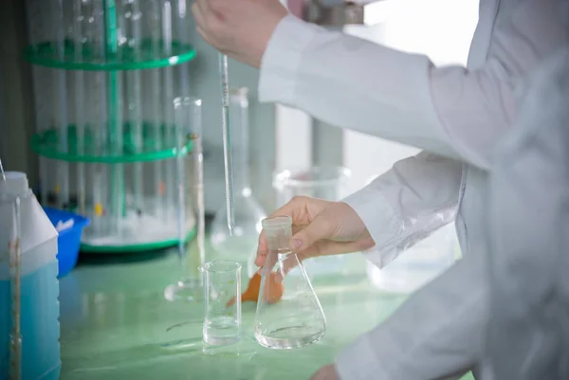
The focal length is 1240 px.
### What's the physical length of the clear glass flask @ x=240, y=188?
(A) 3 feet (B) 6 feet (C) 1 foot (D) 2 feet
C

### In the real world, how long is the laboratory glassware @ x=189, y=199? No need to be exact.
1 foot

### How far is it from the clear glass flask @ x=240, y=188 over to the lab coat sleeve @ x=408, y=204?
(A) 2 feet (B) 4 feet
A

